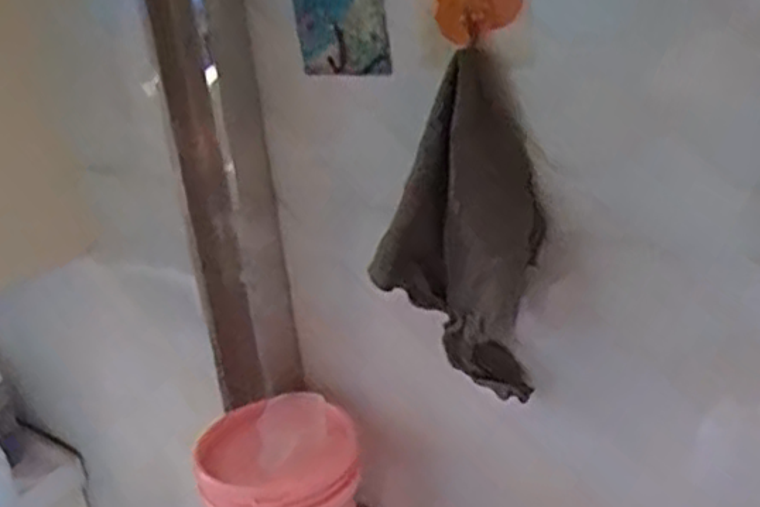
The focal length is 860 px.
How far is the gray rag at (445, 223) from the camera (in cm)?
53.3
